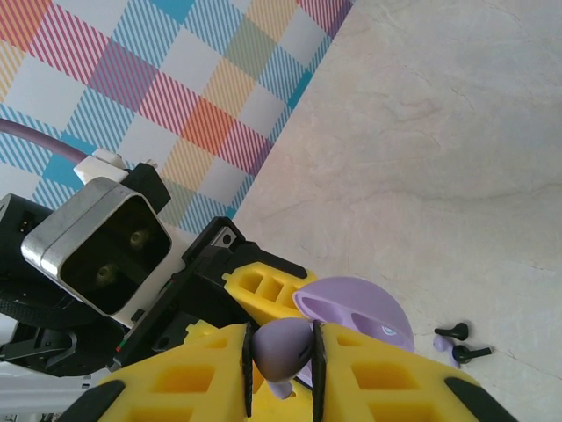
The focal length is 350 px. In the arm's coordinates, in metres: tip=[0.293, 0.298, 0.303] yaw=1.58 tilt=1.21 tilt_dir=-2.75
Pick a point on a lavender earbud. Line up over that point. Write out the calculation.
Lavender earbud: pixel (282, 345)
Spot straight below the gripper: (282, 342)
Error right in the image ~ 0.006 m
Error up in the image ~ -0.003 m
Image right, in the arm's axes = (cos(yaw), sin(yaw)) = (cos(1.58), sin(1.58)) = (-0.009, 1.000)
Image up, in the arm's axes = (-sin(yaw), cos(yaw)) = (-1.000, -0.009)
Move = error right * image right + error up * image up = 0.006 * (-0.009, 1.000) + (-0.003) * (-1.000, -0.009) = (0.003, 0.006) m
New position = tip + move = (0.293, 0.298) + (0.003, 0.006) = (0.296, 0.304) m
Length of the move = sqrt(0.003**2 + 0.006**2) = 0.007 m
Already lined up (within 0.02 m)? 0.007 < 0.02, so yes
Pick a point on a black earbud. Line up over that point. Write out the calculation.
Black earbud: pixel (459, 331)
Spot straight below the gripper: (282, 342)
Error right in the image ~ -0.047 m (as if seen from straight overhead; perspective puts the point's pixel right of the landing spot)
Error up in the image ~ 0.063 m
Image right, in the arm's axes = (cos(yaw), sin(yaw)) = (cos(1.58), sin(1.58)) = (-0.009, 1.000)
Image up, in the arm's axes = (-sin(yaw), cos(yaw)) = (-1.000, -0.009)
Move = error right * image right + error up * image up = -0.047 * (-0.009, 1.000) + 0.063 * (-1.000, -0.009) = (-0.063, -0.048) m
New position = tip + move = (0.293, 0.298) + (-0.063, -0.048) = (0.230, 0.250) m
Length of the move = sqrt((-0.063)**2 + (-0.048)**2) = 0.079 m
Already lined up (within 0.02 m)? 0.079 >= 0.02, so no
